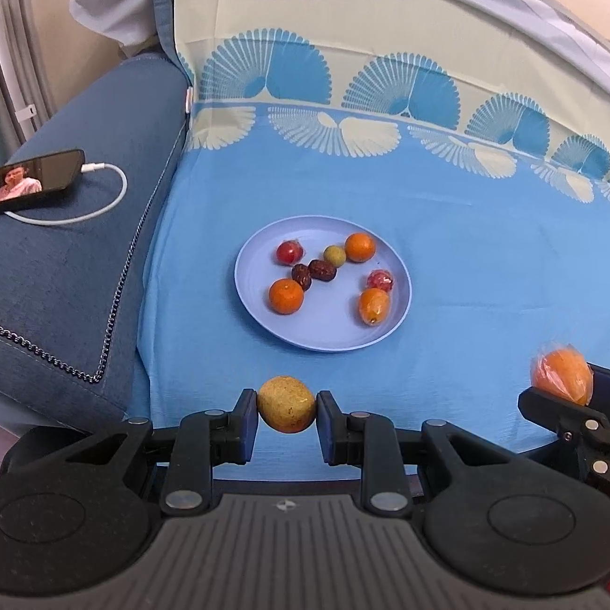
If the only one of the yellow-green fruit at pixel (287, 409) and the phone left unmoved is the one nearest the lens, is the yellow-green fruit at pixel (287, 409) left unmoved? Answer in JSON.
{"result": "yes"}
If the robot grabbed the phone when it meant to grab the yellow-green fruit at pixel (287, 409), did it err to the left or right? Answer in JSON.
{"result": "left"}
Which side of the frame, left or right, would you cut away to lose the small orange fruit at pixel (287, 295) while keeping the phone? Answer in JSON.
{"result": "right"}
If the camera's view of one object were obstructed by the other after lining them up, which would be getting obstructed, the yellow-green fruit at pixel (287, 409) or the phone? Answer in JSON.
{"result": "the phone"}
If someone claimed the small orange fruit at pixel (287, 295) is smaller than the pale blue plate at pixel (328, 323), would they be in error? Answer in JSON.
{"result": "no"}
